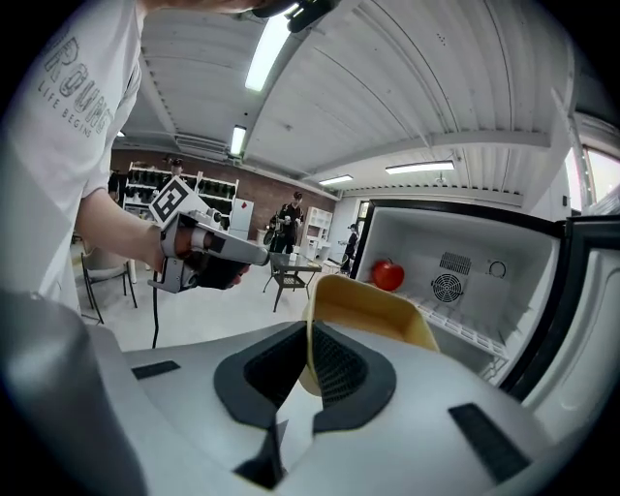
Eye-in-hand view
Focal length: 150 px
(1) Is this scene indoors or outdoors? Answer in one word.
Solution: Indoors
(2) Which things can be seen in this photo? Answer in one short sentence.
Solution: There is a yellow container, a round red object, an open white compartment with a dark frame, a gripper, chairs, shelves, ceiling lights and some people.
(3) 0.07 m — is the container at x=373, y=308 closer than that to the camera?
Solution: Nope.
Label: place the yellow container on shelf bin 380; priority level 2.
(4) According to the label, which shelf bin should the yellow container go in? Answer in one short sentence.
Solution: The yellow container should go in shelf bin 380.
(5) how far away is pixel x=341, y=227 from the camera in this shot
Solution: About 5.0 m.
(6) Going by depth from the camera, is pixel x=284, y=313 the nearer one relative to pixel x=441, y=298?
Solution: Nope.
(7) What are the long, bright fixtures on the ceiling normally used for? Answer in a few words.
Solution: Lighting the room
